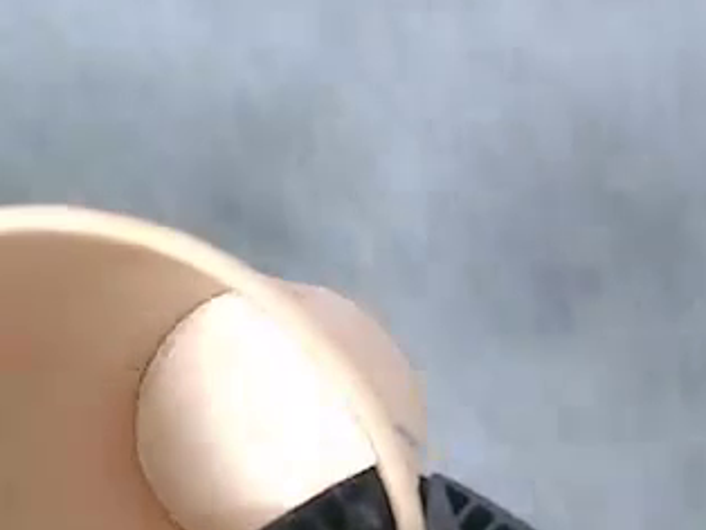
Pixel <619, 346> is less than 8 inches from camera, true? No.
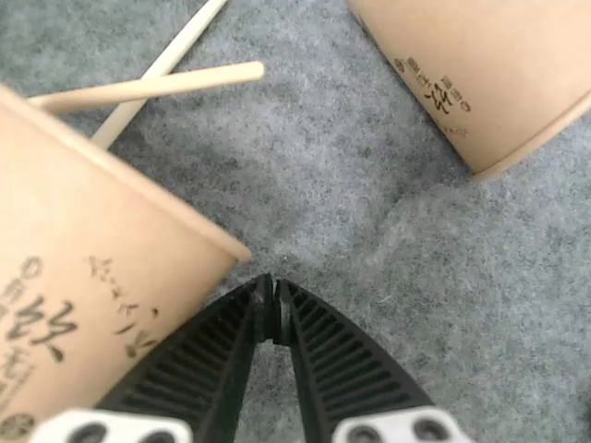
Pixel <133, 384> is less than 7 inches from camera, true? Yes.
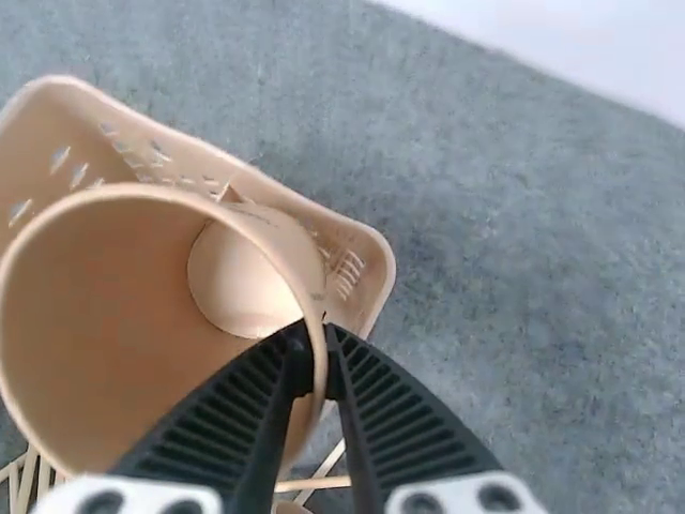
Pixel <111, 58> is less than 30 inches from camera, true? Yes.
